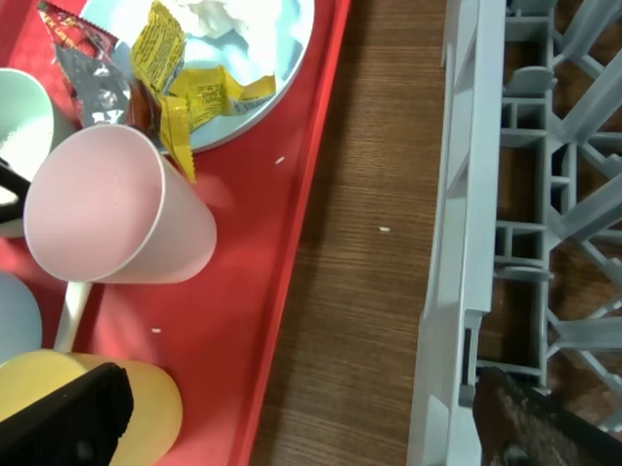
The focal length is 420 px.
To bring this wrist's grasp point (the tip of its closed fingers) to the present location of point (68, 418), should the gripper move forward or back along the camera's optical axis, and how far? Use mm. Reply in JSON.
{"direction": "back", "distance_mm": 25}

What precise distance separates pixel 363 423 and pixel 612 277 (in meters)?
0.143

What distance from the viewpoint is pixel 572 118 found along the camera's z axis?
208 millimetres

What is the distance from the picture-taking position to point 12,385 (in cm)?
17.6

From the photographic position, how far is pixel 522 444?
76 mm

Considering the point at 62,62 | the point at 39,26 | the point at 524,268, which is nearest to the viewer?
the point at 524,268

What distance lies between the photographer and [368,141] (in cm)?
26.3

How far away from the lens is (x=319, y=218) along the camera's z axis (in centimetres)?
25.8

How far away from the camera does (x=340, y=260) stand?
24.9 centimetres

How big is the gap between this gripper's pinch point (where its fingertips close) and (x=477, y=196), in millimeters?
89

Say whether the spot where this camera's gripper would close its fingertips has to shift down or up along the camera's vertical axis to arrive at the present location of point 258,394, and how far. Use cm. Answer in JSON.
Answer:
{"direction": "down", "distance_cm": 5.2}

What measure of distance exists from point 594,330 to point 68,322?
0.926 ft

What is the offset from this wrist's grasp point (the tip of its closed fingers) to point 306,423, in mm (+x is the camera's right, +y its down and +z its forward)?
(1, 71, 136)

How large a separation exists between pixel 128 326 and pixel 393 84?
0.228 metres

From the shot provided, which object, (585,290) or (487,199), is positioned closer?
(487,199)

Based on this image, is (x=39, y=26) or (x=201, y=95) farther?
(x=39, y=26)

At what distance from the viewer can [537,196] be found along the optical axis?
223 millimetres

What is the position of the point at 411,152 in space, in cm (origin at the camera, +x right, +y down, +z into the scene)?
(6.1, -4.9, 25.6)

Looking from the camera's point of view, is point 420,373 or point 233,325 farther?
point 233,325

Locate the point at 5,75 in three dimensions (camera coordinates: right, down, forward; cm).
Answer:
(-20.7, -10.7, 27.5)

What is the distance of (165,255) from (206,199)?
0.268 feet

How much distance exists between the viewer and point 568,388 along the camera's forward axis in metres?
0.209

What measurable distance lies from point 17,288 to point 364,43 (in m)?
0.280

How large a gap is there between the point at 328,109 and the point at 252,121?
0.167ft

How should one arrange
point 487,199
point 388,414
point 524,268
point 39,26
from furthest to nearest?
point 39,26
point 388,414
point 524,268
point 487,199

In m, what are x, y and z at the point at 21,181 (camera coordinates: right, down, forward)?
(-0.153, -0.027, 0.215)

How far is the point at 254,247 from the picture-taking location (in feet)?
0.850
